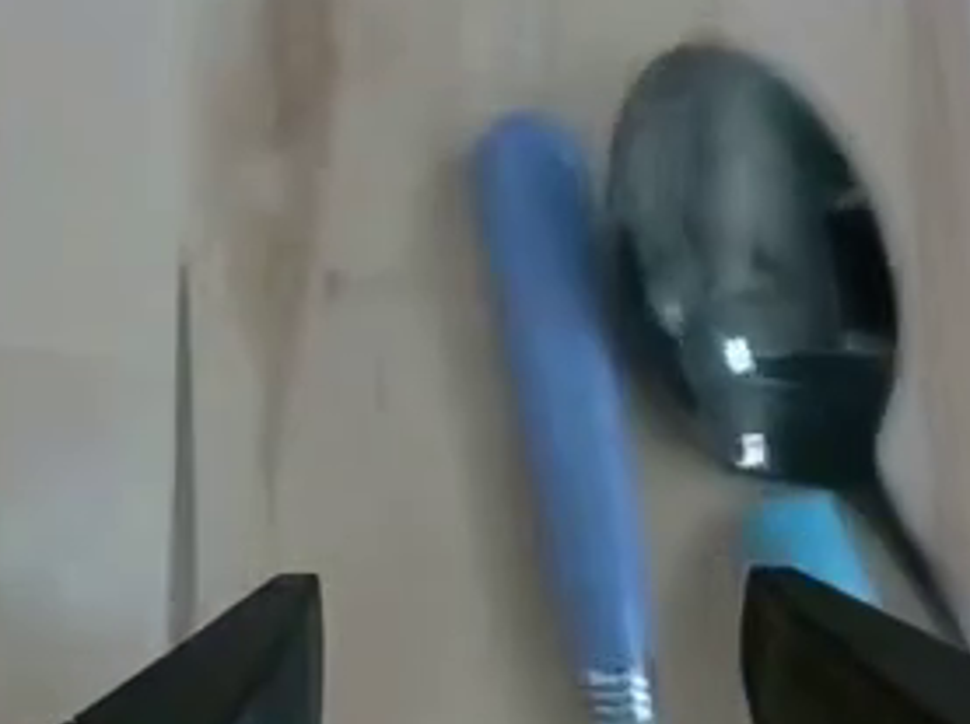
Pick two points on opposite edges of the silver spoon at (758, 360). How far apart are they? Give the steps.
Real size ≈ 3.9 cm
Edges: (665, 386), (898, 323)
Size in pixels = √((898 - 665)² + (386 - 323)²) = 241 px
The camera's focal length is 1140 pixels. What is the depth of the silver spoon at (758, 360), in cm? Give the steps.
Distance from the camera = focal length · real size / size in pixels = 1140 · 3.9 / 241 = 18.4 cm
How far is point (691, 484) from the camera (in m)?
0.180
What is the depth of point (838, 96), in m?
0.191
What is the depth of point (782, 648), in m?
0.109
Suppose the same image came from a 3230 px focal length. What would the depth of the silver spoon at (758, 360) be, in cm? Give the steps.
Distance from the camera = focal length · real size / size in pixels = 3230 · 3.9 / 241 = 52.3 cm
